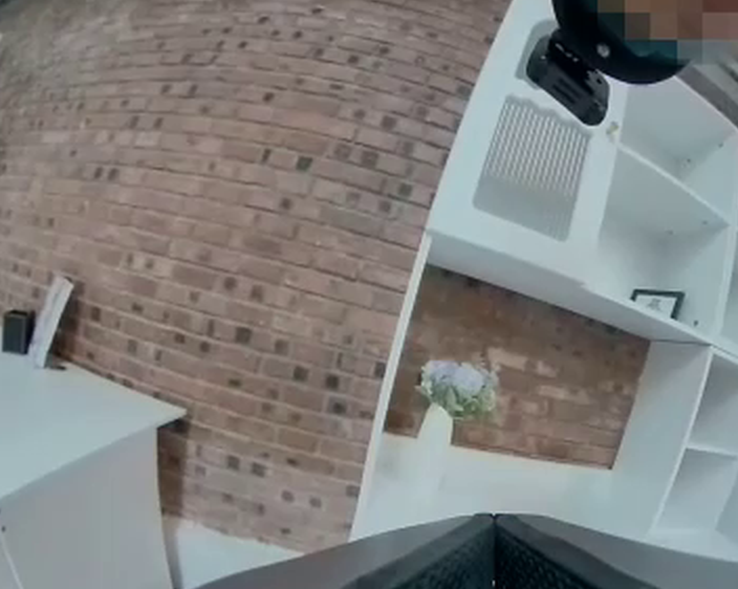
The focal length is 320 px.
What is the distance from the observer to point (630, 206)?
636 mm

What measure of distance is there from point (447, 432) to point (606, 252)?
647 millimetres

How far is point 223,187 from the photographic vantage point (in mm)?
901

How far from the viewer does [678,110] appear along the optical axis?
54.7cm

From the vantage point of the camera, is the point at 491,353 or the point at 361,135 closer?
the point at 491,353

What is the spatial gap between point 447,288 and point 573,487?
0.660 meters

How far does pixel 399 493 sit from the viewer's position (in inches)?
22.93

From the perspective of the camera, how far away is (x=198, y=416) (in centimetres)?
86.2

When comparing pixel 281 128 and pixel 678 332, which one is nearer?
pixel 678 332

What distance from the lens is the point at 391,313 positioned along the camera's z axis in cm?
82.2

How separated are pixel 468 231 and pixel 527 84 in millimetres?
325

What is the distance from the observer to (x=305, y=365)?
0.837m

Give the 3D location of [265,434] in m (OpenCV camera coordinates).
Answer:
(-0.297, 0.361, 0.837)

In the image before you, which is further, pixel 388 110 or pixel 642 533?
pixel 388 110

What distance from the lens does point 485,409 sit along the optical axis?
1.898 feet

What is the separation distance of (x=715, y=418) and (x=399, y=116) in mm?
1284

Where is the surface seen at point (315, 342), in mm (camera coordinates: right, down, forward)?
(-138, 120, 839)

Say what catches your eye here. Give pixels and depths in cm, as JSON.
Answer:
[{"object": "red brick wall", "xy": [216, 223], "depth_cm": 89.5}]
